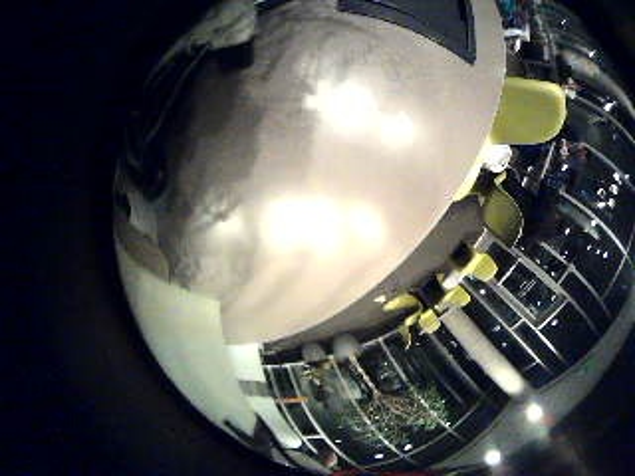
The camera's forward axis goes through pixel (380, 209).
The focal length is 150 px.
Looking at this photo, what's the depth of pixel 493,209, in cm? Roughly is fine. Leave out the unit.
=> 105
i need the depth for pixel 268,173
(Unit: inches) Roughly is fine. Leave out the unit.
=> 3
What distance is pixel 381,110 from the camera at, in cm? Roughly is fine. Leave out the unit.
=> 8
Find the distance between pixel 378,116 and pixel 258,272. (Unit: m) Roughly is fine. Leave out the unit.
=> 0.15
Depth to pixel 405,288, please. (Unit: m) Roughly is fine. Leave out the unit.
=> 2.27
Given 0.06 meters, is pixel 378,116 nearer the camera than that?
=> No.
